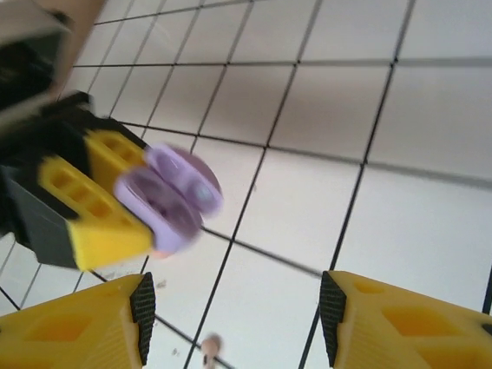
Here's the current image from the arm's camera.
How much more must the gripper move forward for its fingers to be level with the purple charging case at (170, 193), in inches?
3.3 inches
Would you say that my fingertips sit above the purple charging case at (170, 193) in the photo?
no
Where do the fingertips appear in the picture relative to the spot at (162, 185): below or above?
below
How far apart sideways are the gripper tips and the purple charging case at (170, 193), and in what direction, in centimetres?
3.2 centimetres to the left
